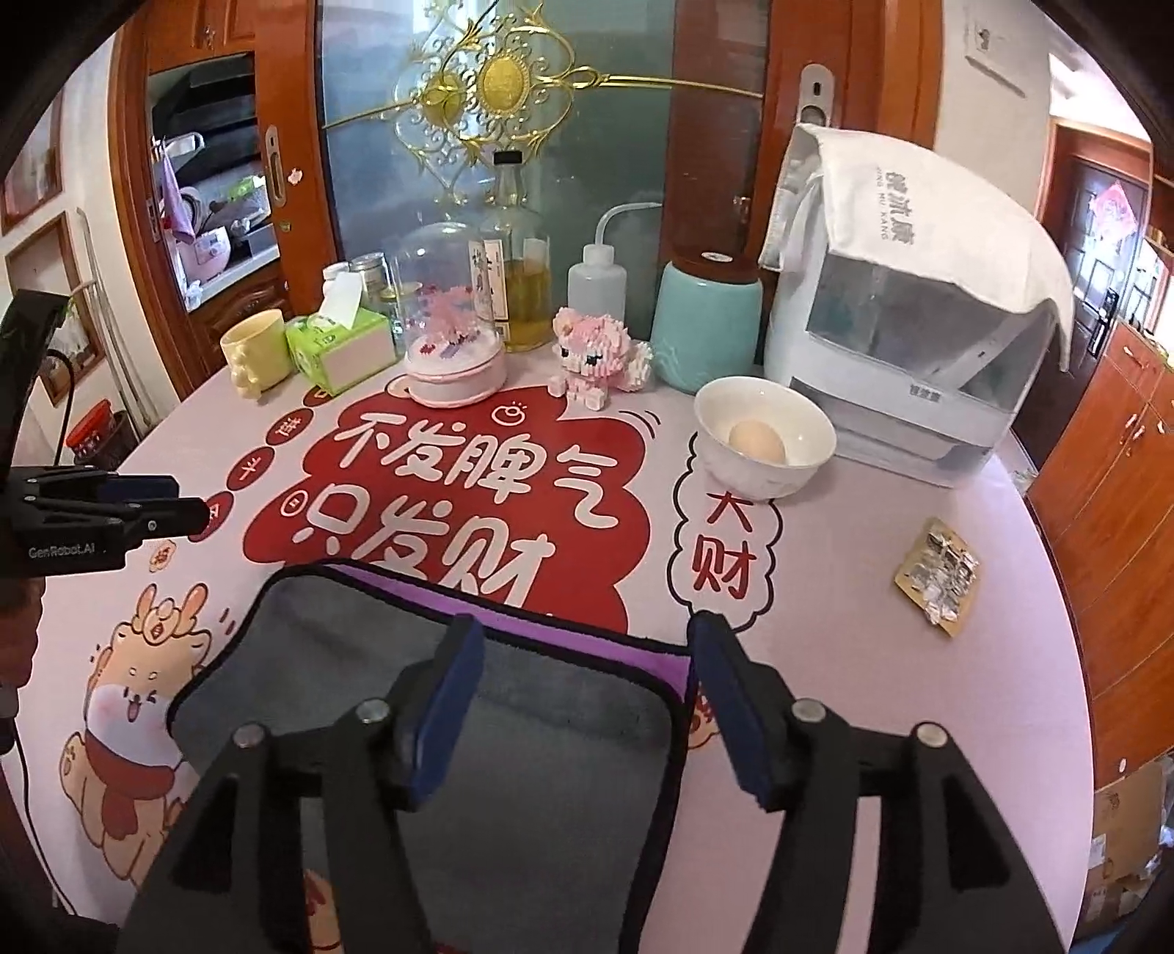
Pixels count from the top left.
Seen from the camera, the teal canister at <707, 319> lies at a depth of 382 mm.
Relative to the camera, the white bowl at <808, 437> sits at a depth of 323 mm.
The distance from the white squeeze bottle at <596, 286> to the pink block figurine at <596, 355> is 90 mm.
